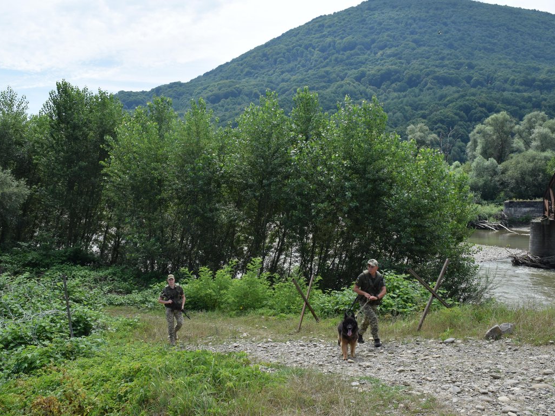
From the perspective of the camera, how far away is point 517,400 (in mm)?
6722

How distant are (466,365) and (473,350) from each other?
3.92ft

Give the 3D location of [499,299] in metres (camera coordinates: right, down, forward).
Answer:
(12.45, 5.14, 25.42)

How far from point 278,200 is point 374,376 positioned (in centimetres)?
1577

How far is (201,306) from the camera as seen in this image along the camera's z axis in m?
18.4

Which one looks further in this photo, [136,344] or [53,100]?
[53,100]

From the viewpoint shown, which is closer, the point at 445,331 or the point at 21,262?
the point at 445,331

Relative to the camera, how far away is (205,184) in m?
24.0

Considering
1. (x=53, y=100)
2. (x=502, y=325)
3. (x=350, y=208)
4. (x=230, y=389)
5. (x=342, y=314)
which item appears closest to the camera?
(x=230, y=389)

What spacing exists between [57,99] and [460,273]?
25.7 meters

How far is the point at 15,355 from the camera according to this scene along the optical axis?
962 cm

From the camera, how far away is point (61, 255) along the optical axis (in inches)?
1073

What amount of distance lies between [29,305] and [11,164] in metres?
20.8

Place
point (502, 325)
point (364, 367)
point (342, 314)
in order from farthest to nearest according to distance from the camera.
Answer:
point (342, 314) > point (502, 325) > point (364, 367)

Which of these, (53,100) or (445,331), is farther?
(53,100)

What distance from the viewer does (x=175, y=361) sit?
814 centimetres

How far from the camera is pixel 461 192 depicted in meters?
25.2

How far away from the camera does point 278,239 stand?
2600cm

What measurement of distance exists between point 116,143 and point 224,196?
8.12 meters

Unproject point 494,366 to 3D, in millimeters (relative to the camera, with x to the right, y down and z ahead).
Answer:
(3970, 2918, 8327)

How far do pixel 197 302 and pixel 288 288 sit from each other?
3.92 metres

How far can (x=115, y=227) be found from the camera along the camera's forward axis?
104ft

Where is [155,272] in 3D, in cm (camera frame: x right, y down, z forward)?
(-686, 364, 2515)
